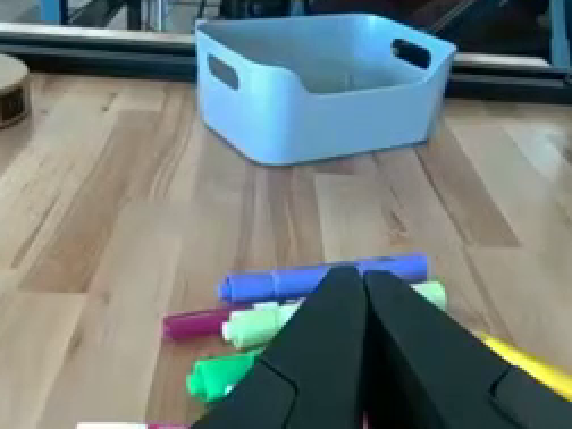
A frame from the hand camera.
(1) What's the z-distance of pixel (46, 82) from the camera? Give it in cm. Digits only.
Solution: 70.1
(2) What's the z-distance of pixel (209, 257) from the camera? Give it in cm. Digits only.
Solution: 44.2
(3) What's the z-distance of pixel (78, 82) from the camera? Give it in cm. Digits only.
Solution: 70.7
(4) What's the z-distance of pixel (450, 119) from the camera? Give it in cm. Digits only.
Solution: 69.1
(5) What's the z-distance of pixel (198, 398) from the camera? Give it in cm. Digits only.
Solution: 33.3
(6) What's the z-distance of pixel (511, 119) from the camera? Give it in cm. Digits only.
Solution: 70.4
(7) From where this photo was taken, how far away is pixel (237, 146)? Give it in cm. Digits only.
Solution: 58.8
